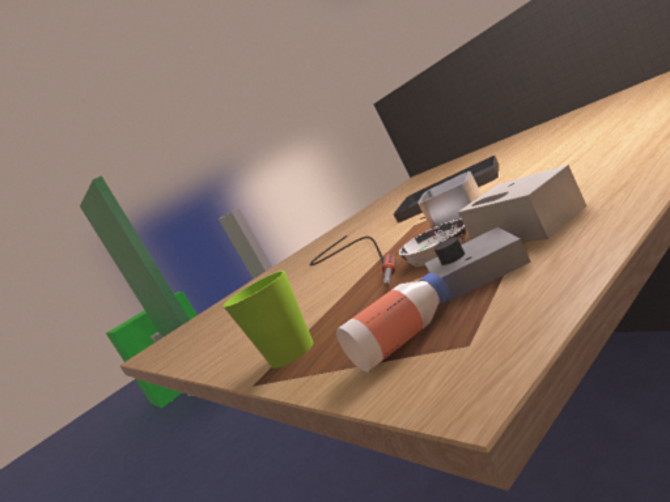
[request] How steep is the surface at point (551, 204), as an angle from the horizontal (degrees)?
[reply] 90
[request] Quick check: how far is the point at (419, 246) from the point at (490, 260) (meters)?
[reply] 0.237
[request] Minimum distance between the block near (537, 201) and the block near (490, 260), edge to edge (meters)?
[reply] 0.007
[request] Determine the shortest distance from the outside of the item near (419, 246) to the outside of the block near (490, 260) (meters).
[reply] 0.066
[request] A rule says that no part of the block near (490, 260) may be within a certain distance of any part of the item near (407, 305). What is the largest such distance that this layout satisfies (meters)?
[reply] 0.005
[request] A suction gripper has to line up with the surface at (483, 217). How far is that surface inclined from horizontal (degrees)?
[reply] 90
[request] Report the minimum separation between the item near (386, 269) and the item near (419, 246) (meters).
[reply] 0.017
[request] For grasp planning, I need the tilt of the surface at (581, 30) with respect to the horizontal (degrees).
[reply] 90
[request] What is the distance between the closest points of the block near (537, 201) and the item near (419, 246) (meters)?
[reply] 0.026
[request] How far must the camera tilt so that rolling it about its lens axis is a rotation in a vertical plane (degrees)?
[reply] 9
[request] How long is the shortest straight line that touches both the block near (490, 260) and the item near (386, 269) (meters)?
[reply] 0.070
